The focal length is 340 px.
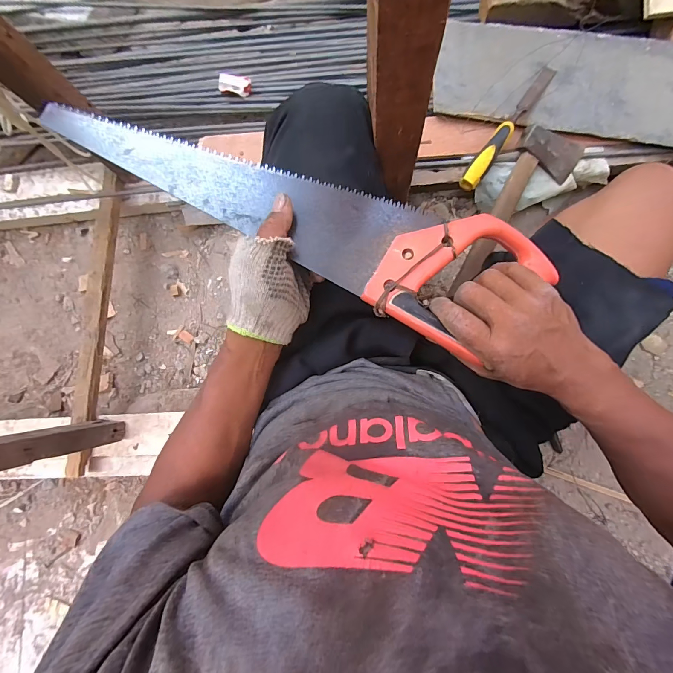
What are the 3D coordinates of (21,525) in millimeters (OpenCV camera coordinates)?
(-655, 392, 717)

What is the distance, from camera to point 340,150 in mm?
353

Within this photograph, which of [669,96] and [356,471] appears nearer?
[356,471]

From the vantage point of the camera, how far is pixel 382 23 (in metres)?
0.244

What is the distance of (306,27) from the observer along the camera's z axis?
0.783 m

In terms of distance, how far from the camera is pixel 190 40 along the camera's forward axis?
0.865 meters

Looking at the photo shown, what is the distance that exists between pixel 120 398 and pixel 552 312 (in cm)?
84.8

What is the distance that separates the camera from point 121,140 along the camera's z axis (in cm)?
32.5

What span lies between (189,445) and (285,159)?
0.312 m

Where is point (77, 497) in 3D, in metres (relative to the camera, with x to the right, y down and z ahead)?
(-0.534, 0.331, 0.711)

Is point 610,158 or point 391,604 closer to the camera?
point 391,604

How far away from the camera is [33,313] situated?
0.841 m

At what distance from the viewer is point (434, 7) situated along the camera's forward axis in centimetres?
23.7

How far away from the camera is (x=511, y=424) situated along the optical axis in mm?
397

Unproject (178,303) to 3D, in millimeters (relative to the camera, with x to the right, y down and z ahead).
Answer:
(-363, -77, 792)

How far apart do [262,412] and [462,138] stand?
1.920 ft

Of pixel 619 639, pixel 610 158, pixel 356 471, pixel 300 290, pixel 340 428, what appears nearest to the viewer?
pixel 619 639

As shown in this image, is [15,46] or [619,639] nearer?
[619,639]

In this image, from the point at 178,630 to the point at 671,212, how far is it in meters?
0.530

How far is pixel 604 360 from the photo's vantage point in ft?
0.958

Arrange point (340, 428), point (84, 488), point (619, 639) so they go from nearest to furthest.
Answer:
point (619, 639)
point (340, 428)
point (84, 488)

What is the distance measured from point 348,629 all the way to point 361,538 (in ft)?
0.136

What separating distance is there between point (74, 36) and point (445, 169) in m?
0.995
